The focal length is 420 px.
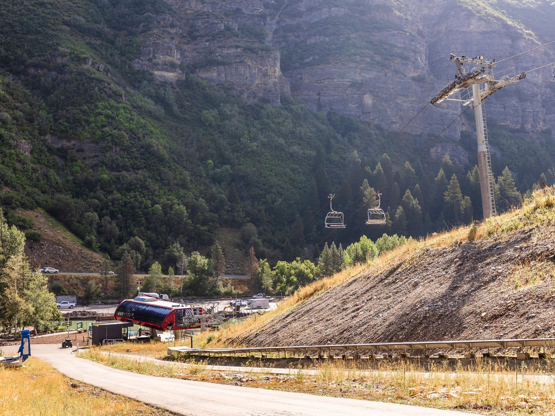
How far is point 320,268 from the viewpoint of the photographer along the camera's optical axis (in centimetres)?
7176

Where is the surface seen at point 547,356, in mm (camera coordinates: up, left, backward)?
(-2682, -4881, -7733)

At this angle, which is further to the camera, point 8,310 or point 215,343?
point 8,310

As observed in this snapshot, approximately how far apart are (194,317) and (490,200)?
28120mm

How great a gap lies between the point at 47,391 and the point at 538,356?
11498mm

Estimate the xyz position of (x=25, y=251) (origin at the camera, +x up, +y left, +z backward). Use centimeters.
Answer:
(-704, 4097, -6734)

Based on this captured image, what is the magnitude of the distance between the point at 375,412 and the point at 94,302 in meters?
64.7

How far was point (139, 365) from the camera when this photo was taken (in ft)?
58.2

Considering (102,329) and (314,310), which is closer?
(314,310)

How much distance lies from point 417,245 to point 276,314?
7.77 meters

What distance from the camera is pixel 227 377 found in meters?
12.6

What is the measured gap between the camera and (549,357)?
768cm

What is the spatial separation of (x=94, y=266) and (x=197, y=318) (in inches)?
1669

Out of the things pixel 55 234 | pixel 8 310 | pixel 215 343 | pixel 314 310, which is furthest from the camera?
pixel 55 234

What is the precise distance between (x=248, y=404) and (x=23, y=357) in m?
15.8

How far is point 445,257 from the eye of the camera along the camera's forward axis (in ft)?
48.9

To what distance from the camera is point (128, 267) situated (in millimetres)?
64086

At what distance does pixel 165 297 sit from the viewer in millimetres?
56397

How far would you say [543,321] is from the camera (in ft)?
29.2

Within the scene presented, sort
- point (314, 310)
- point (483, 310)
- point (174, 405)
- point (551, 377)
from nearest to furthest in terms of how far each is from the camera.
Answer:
point (551, 377), point (174, 405), point (483, 310), point (314, 310)

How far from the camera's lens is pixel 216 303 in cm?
5762

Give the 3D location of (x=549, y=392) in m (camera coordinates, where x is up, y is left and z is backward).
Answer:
(-2.56, -3.78, -5.93)

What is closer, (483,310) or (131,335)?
(483,310)
